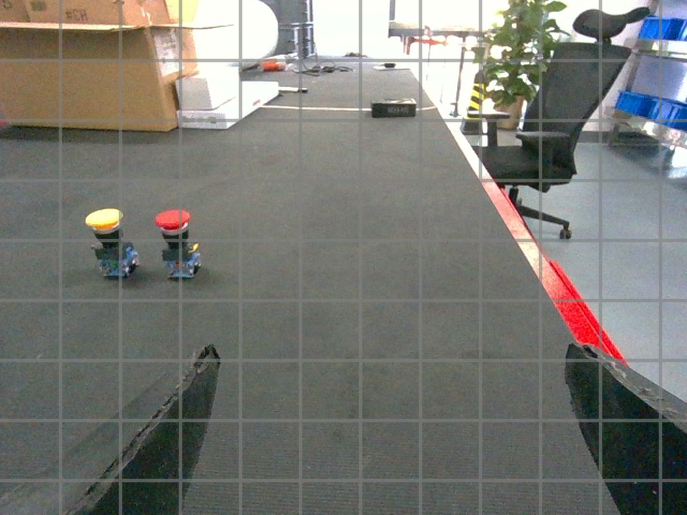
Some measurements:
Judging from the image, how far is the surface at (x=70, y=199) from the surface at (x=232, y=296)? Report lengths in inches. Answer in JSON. {"result_in": 18.2}
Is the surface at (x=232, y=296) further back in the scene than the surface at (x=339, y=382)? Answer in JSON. {"result": true}
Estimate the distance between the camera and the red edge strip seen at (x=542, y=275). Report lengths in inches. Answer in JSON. {"result_in": 21.9}
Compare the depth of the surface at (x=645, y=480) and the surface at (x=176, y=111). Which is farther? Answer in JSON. {"result": "surface at (x=176, y=111)"}
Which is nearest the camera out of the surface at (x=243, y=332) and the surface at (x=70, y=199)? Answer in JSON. {"result": "surface at (x=243, y=332)"}
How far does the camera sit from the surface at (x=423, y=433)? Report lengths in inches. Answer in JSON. {"result_in": 13.4}
